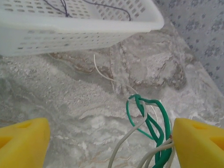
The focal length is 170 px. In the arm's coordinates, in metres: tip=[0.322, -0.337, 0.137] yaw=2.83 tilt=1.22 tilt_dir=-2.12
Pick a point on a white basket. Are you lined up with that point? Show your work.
White basket: pixel (76, 28)
Where the gripper would land if it went straight down: (44, 164)
Error right in the picture ≈ -0.024 m (measured in the arm's xy plane; from this camera angle, the point appears right of the landing spot)
Error up in the picture ≈ 0.089 m
Picture right, in the arm's axes = (cos(yaw), sin(yaw)) = (cos(2.83), sin(2.83)) = (-0.952, 0.307)
Picture up, in the arm's axes = (-sin(yaw), cos(yaw)) = (-0.307, -0.952)
Move = error right × picture right + error up × picture up = -0.024 × (-0.952, 0.307) + 0.089 × (-0.307, -0.952) = (-0.004, -0.092) m
Target = tip + move = (0.322, -0.337) + (-0.004, -0.092) = (0.318, -0.429) m
Length of the move = √((-0.004)² + (-0.092)²) = 0.092 m
Lined up (within 0.02 m)? 0.092 ≥ 0.02, so no
